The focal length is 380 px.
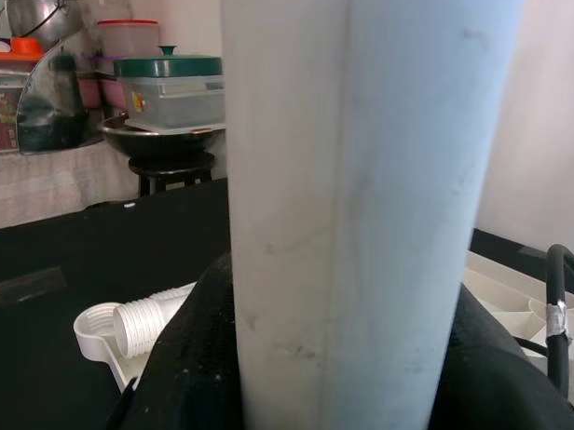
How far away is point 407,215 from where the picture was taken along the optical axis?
2.29 inches

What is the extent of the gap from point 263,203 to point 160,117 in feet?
3.215

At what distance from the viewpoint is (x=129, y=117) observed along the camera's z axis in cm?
105.9

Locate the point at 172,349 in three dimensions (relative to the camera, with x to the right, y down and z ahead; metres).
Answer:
(-0.019, 0.022, 0.062)

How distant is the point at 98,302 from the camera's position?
1.706 ft

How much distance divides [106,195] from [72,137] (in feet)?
0.643

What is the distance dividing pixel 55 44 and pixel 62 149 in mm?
329

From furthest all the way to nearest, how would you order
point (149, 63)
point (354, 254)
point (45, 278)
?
point (149, 63) > point (45, 278) > point (354, 254)

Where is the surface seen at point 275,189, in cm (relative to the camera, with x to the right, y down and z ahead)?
(-0.2, -0.4, 6.0)

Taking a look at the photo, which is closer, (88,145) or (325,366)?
(325,366)

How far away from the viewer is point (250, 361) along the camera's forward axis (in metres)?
0.063

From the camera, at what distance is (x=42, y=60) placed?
0.976 m

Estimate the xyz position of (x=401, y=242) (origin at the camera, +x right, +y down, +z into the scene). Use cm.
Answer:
(1.8, 0.4, 6.0)

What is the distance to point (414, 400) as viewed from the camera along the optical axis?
6.2 centimetres

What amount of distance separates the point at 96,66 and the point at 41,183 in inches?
15.18

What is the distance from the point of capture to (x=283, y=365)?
6.3 centimetres

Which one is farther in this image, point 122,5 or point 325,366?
point 122,5

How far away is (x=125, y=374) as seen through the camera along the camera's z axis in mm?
372

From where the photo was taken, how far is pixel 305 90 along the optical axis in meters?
0.053

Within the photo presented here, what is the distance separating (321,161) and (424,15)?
2.3 centimetres

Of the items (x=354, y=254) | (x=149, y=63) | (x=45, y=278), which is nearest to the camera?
(x=354, y=254)

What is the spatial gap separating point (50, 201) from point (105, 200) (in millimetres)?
147

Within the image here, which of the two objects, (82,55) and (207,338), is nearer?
(207,338)
